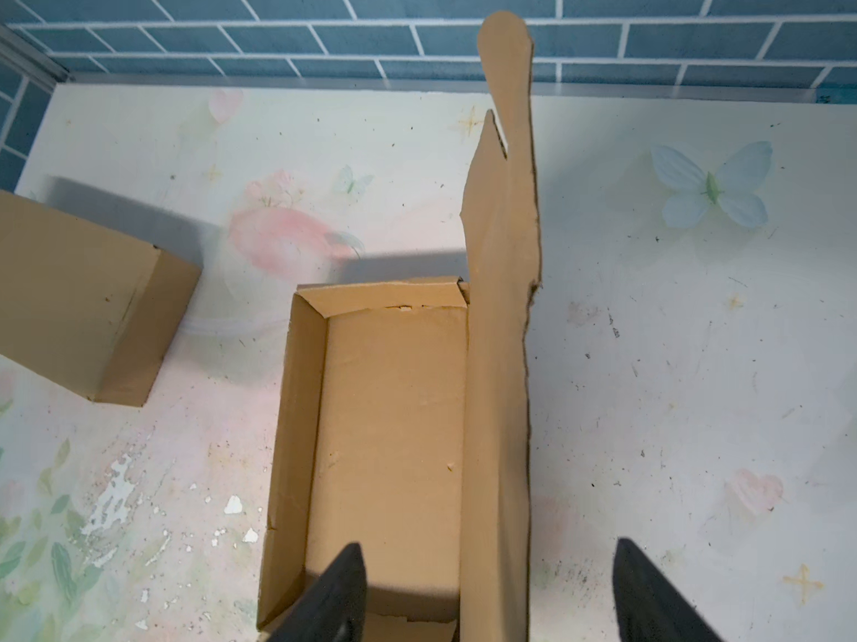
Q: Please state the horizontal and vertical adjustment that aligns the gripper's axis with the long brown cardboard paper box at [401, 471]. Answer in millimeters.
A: 74 millimeters left, then 173 millimeters down
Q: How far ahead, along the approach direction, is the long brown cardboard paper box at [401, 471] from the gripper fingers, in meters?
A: 0.209 meters
